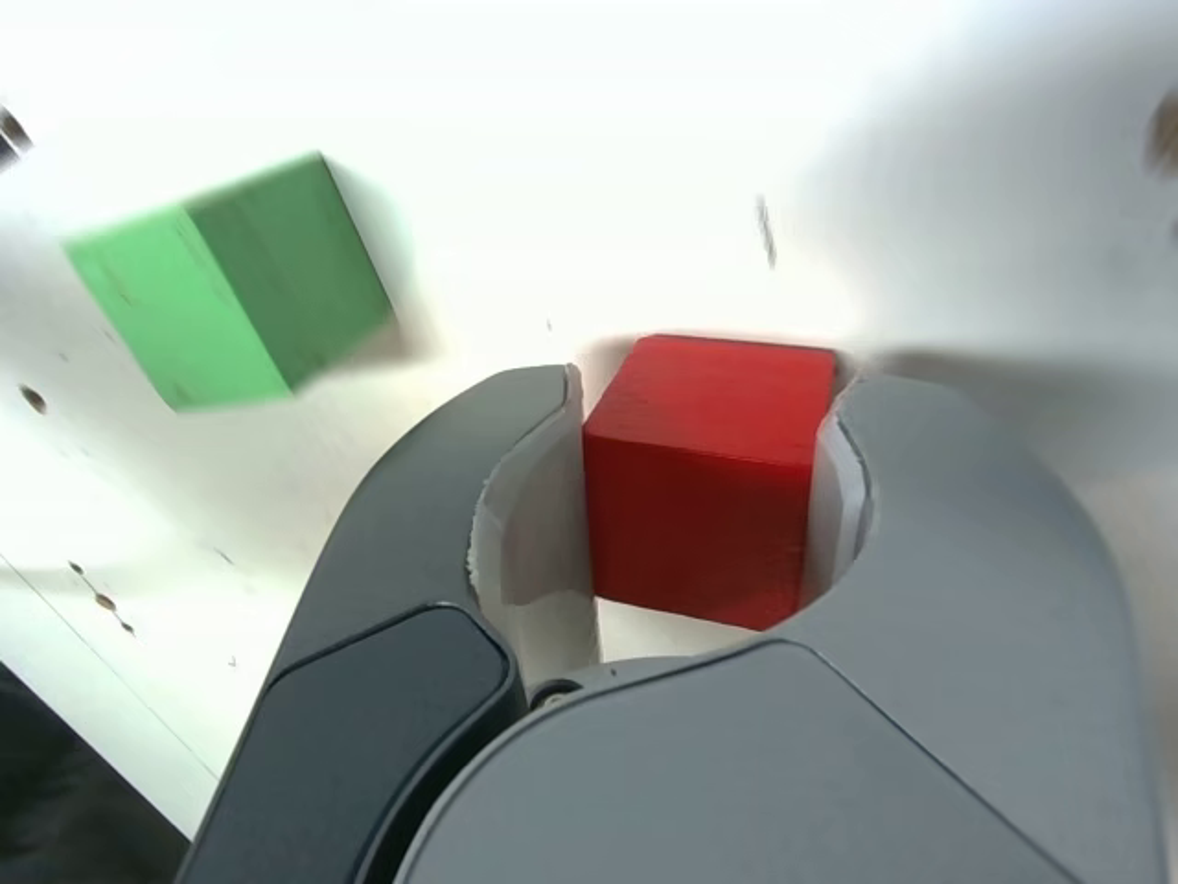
### Looking through the camera, which side of the green cube at (240, 290) does the red cube at (702, 431) sit on, left or right?
A: right
B: left
A

### If a cloth is pulled across the picture starting from the right edge, which gets covered first: the green cube at (240, 290) or the red cube at (702, 431)?
A: the red cube
B: the green cube
A

